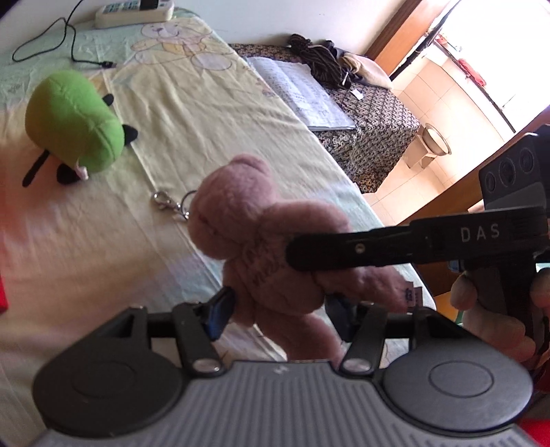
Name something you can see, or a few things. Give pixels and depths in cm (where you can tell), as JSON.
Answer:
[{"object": "open notebook", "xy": [303, 93], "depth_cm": 57.5}, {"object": "pink plush bear", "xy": [261, 247], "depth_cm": 13.8}, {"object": "black cable", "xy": [106, 64]}, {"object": "metal key clasp", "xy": [167, 203], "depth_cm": 19.9}, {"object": "green plush toy", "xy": [74, 122]}, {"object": "white power strip", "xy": [134, 12]}]

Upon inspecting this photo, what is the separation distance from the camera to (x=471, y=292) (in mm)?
124

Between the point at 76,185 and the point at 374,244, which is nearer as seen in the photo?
the point at 374,244

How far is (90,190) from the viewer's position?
0.564 ft

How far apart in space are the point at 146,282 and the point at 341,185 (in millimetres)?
230

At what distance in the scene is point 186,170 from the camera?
220mm

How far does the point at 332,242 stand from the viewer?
11.4 centimetres

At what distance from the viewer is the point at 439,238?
9.5 centimetres

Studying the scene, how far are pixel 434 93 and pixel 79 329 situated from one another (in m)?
2.54

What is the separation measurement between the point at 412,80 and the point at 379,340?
8.328ft

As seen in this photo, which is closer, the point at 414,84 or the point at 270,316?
the point at 270,316

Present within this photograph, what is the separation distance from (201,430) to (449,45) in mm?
2094

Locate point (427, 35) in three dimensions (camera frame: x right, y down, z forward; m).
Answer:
(0.780, -1.047, 0.919)

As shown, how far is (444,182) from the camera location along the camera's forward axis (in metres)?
2.06

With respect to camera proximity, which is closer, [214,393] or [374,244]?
[214,393]

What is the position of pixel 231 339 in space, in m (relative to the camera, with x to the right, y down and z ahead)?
(-0.038, 0.080, 0.170)

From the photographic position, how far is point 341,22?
0.72 meters

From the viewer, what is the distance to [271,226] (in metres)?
0.14
